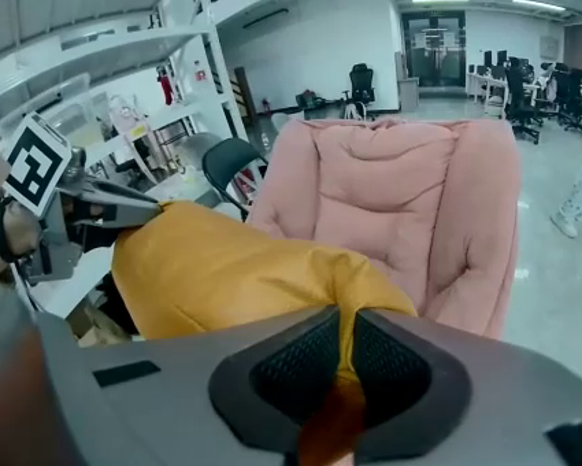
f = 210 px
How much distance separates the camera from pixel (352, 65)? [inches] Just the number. 125.5
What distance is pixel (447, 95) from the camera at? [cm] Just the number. 338.7
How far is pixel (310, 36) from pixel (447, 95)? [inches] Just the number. 143.0
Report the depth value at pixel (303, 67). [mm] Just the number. 3644
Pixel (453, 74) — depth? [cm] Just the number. 298.5
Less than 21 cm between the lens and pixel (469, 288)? No
